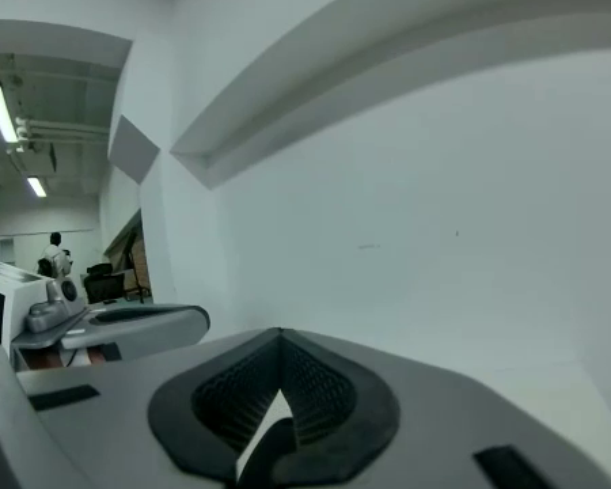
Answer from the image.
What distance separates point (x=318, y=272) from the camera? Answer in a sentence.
The z-distance from the camera to point (x=318, y=272) is 50.6 centimetres.
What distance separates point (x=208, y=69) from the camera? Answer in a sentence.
The z-distance from the camera to point (x=208, y=69) is 42.5 centimetres.
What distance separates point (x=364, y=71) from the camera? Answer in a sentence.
The z-distance from the camera to point (x=364, y=71) is 36.1 centimetres.
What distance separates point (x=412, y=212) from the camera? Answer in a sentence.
The z-distance from the camera to point (x=412, y=212) is 37.1 centimetres.
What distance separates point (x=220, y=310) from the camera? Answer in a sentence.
The z-distance from the camera to point (x=220, y=310) is 71.5 centimetres.
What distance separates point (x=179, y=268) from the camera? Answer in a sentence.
The z-distance from the camera to point (x=179, y=268) is 61.5 centimetres.
